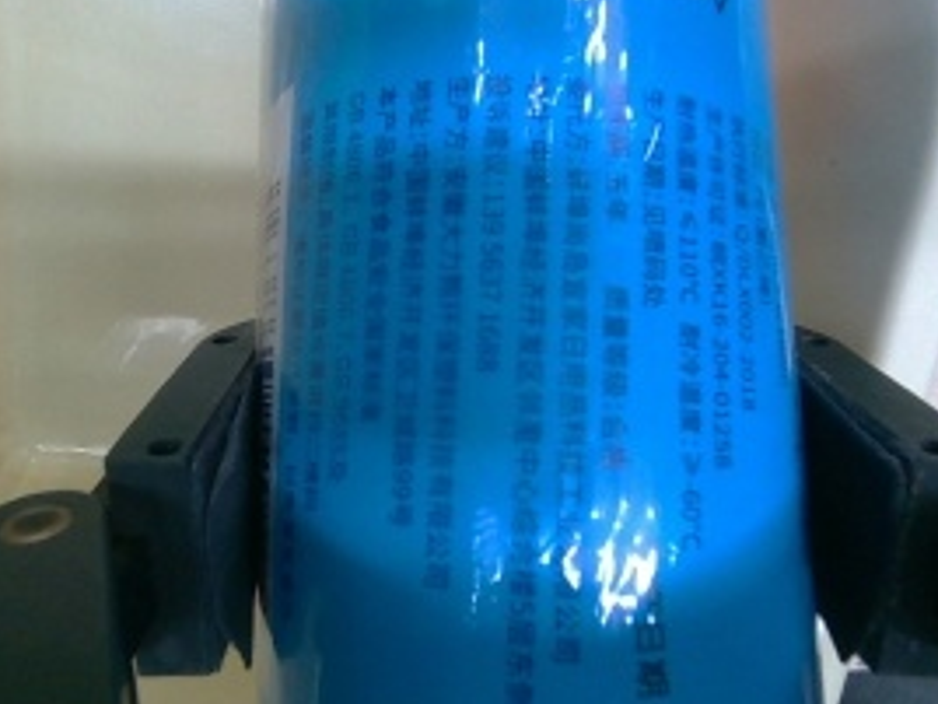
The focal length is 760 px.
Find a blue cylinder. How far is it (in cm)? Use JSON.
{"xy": [533, 337], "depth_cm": 6.3}
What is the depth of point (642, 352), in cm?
6.4
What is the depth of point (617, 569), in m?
0.062
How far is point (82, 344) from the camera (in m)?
0.218
